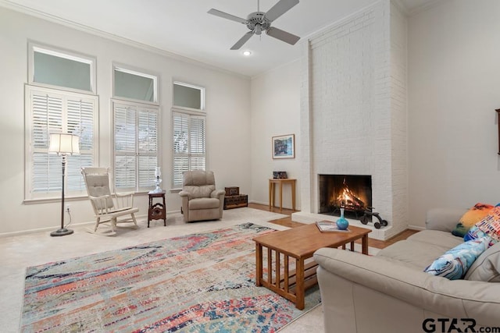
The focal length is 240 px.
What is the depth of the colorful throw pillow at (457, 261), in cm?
110.5
